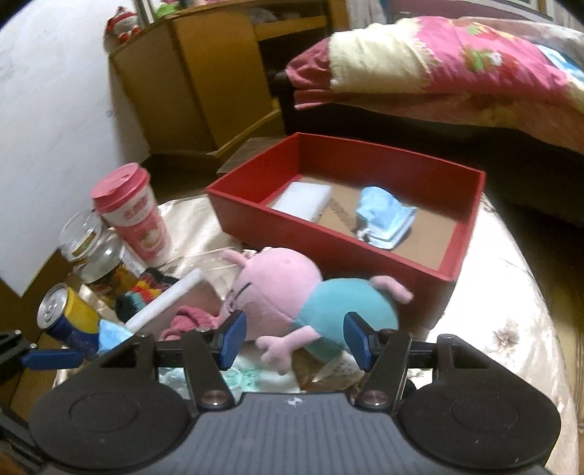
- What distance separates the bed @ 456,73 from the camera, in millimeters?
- 301 millimeters
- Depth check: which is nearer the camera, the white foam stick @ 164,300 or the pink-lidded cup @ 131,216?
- the white foam stick
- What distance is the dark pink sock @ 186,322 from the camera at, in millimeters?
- 215 millimeters
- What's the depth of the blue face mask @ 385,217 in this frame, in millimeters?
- 289 millimeters
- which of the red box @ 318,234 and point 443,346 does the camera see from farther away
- the red box @ 318,234
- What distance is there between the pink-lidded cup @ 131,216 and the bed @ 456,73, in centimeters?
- 50.7 centimeters
